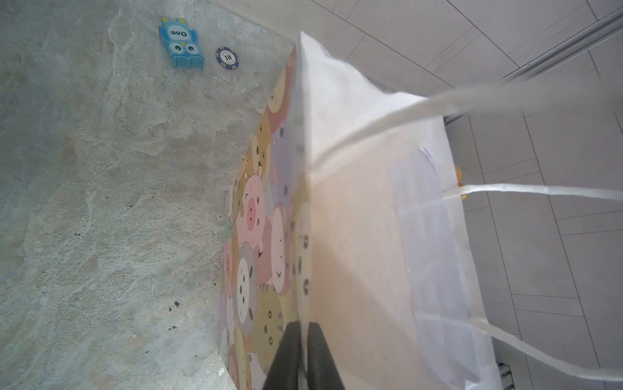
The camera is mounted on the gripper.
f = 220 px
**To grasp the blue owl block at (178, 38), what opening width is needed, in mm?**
53 mm or so.

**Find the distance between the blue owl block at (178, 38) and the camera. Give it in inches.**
13 in.

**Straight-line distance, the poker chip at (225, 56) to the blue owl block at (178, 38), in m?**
Somewhere around 0.07 m.

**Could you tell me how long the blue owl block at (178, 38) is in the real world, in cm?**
8 cm or so.

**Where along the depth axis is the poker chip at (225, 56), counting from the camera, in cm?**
I'd say 39 cm.

